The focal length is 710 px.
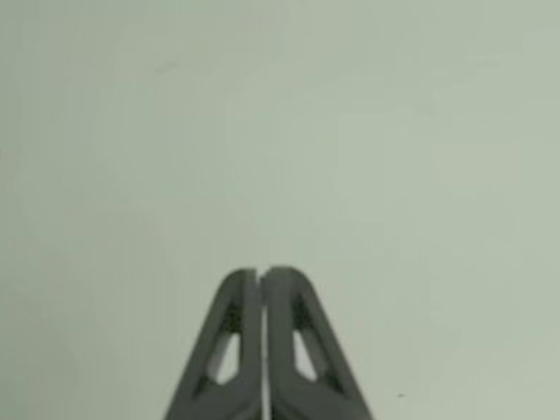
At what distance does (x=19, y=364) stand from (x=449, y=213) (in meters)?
0.52

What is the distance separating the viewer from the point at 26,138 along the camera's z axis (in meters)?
0.67

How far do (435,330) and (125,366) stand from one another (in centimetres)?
35.3

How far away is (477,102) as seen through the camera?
645mm

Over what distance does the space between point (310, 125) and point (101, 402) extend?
0.43m

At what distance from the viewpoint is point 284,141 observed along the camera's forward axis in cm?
66.5

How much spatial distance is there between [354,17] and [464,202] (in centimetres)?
21.2

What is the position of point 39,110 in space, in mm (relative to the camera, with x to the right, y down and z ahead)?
(-227, -94, 655)

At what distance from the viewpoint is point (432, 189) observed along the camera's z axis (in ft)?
2.25

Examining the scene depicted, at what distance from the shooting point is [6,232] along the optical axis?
71.9 centimetres

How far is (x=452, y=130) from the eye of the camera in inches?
25.87

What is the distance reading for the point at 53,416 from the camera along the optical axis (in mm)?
844

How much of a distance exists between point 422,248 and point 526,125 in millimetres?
155

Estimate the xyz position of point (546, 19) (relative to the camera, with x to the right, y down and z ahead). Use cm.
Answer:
(22.6, -16.2, 60.9)

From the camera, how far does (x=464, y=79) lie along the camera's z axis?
2.082ft

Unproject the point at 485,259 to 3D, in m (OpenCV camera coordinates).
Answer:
(0.209, 0.051, 0.723)

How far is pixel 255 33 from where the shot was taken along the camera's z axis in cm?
61.8
